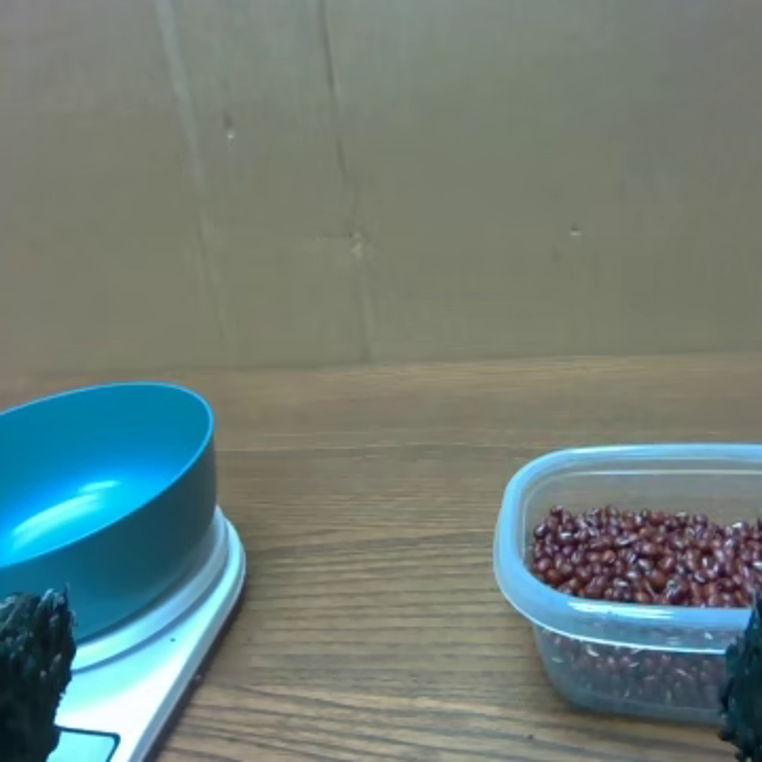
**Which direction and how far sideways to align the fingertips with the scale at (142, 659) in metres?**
0.126 m to the left

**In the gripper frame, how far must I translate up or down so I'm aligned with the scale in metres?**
0.180 m down

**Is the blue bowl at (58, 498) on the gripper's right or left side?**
left

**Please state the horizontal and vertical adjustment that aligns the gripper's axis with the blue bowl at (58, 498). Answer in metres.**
0.210 m to the left, 0.160 m down

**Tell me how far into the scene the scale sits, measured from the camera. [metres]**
0.317 m

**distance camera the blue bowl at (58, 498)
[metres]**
0.402 m

